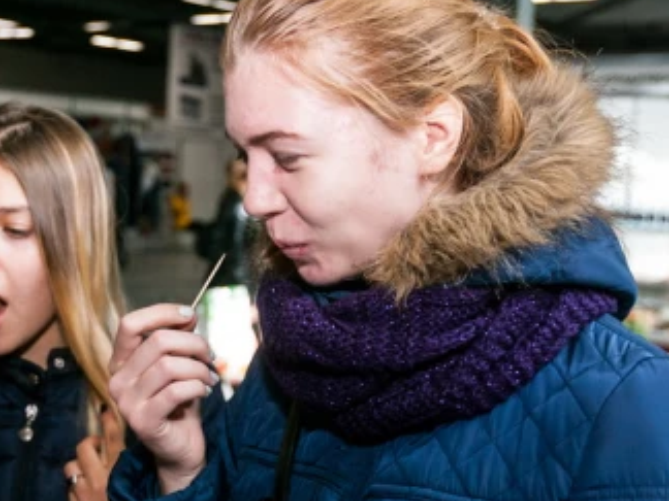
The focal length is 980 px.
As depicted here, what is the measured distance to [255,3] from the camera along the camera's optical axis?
1.05 meters

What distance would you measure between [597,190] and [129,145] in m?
15.2

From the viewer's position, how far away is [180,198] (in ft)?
55.1

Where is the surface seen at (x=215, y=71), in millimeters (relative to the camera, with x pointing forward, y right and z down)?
(8904, -1084, -1637)

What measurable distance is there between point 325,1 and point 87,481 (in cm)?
86

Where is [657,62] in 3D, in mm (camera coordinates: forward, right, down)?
(7313, 2339, -1366)

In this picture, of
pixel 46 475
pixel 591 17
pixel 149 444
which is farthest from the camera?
pixel 591 17

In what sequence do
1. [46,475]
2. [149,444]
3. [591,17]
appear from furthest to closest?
[591,17] → [46,475] → [149,444]

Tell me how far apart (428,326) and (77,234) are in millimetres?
917

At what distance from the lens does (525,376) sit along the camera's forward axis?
99 cm

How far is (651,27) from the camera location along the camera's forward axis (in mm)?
19345

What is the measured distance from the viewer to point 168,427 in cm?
118

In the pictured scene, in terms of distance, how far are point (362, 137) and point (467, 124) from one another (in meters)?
0.12

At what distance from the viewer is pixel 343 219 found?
1.04 metres

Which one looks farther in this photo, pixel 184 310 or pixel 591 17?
pixel 591 17

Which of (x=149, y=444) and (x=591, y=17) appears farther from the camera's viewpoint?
(x=591, y=17)

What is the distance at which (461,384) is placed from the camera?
3.26ft

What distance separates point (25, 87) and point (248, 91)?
24.9 metres

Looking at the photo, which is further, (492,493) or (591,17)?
(591,17)

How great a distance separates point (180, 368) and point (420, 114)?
0.40 meters

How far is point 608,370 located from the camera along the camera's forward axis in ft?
3.20

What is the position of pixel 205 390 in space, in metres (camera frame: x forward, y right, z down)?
(1.15, -0.15, 0.17)

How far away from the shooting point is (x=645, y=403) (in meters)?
0.94
